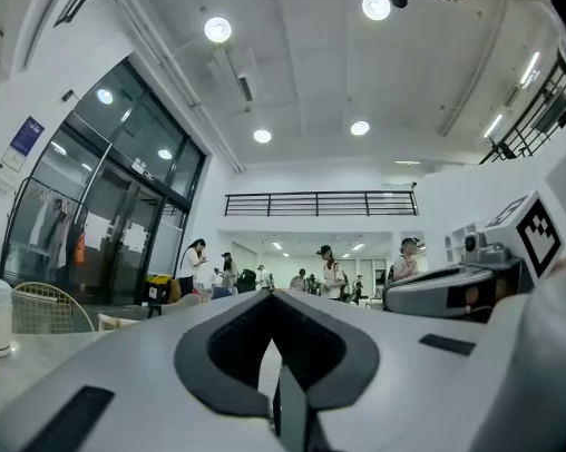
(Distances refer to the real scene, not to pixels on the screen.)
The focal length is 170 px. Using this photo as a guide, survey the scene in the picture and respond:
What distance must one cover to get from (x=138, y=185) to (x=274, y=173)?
13.551 feet

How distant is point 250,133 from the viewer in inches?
205.62

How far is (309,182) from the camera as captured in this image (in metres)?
5.31

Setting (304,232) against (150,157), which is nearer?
(150,157)

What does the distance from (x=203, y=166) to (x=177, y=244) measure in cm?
242.7

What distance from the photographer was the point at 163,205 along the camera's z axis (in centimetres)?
324.5

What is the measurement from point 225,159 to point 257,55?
3393mm

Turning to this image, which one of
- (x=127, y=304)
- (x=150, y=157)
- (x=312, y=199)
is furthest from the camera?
(x=312, y=199)

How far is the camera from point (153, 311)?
4.159ft

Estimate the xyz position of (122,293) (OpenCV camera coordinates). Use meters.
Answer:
(-2.969, 1.357, 2.286)

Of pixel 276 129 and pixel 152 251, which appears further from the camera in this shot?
pixel 276 129

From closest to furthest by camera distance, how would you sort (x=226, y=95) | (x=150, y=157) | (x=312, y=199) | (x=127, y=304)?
1. (x=127, y=304)
2. (x=150, y=157)
3. (x=226, y=95)
4. (x=312, y=199)

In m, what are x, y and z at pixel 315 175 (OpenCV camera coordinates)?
(1.105, -1.669, 5.378)

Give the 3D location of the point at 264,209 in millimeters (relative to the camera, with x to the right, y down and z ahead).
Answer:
(-570, -498, 5159)

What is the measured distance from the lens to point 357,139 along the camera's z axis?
524.1cm

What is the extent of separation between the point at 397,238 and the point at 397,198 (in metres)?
1.34

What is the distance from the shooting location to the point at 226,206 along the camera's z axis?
551.4cm

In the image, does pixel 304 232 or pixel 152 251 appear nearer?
pixel 152 251

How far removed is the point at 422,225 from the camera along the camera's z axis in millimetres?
3944

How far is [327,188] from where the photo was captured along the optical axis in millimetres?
5124

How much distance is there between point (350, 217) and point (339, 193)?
821 millimetres

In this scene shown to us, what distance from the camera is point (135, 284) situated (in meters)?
2.61

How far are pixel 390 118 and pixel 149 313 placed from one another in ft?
23.23
